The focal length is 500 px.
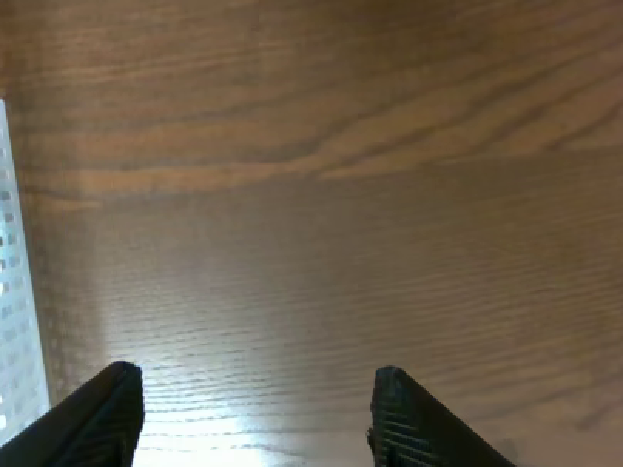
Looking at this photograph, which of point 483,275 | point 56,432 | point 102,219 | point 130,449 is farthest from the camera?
point 483,275

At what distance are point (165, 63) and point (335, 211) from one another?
14.3 centimetres

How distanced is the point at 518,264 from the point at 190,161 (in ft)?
0.717

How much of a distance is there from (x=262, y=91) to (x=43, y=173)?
15.1cm

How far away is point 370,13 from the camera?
12.41 inches

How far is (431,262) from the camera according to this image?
1.080 feet

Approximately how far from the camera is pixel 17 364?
0.279 m

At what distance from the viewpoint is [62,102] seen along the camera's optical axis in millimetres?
302

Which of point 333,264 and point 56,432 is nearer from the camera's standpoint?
point 56,432

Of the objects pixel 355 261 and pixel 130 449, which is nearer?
pixel 130 449

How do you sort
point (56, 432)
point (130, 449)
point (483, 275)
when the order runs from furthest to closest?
1. point (483, 275)
2. point (130, 449)
3. point (56, 432)

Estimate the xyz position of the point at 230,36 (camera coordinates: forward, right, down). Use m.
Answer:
(0.309, -0.051, -0.125)

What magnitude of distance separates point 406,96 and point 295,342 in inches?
6.76

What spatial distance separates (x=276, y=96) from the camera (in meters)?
0.314

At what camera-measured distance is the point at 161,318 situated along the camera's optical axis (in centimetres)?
31.7

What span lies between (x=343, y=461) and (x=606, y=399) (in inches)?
6.81

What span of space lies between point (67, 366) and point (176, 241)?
0.110 metres

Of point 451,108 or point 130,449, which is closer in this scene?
point 130,449

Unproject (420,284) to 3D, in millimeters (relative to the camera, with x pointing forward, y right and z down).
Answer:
(330, 68, 32)

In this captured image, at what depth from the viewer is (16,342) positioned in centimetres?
27.9

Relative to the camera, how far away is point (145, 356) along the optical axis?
1.043 ft

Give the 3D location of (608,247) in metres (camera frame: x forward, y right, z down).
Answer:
(0.338, 0.186, 0.008)

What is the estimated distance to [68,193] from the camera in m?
0.306
